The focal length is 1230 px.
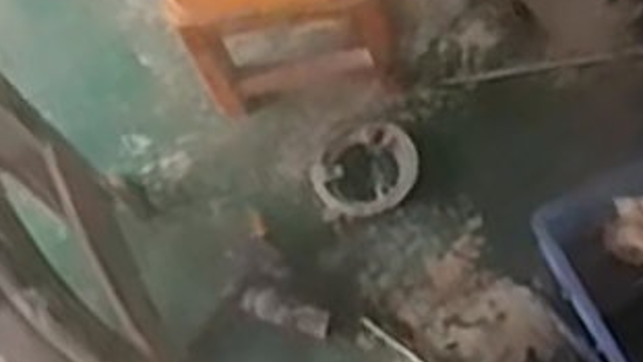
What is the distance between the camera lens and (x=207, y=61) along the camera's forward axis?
1.460 m

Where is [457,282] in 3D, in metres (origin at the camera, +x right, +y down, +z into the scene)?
(0.149, 0.111, 1.338)

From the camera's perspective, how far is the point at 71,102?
5.128 ft

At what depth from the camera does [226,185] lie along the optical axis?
57.84 inches

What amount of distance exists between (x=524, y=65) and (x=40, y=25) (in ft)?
2.033

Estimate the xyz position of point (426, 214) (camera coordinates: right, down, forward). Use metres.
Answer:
(0.119, 0.037, 1.386)

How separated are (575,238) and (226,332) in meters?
0.397

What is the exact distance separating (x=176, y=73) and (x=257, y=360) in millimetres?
406

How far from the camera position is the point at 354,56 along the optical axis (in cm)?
145.4

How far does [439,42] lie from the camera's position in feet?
4.902

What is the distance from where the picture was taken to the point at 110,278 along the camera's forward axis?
142.9 centimetres

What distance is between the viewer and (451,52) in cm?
148.7

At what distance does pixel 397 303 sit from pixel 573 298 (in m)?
0.195

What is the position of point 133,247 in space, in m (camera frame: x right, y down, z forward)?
(-0.212, 0.077, 1.439)

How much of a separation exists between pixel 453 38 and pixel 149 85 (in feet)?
1.244

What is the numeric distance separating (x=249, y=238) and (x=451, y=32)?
0.355 m

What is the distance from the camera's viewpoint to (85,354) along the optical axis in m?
0.931

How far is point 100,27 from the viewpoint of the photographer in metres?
1.616
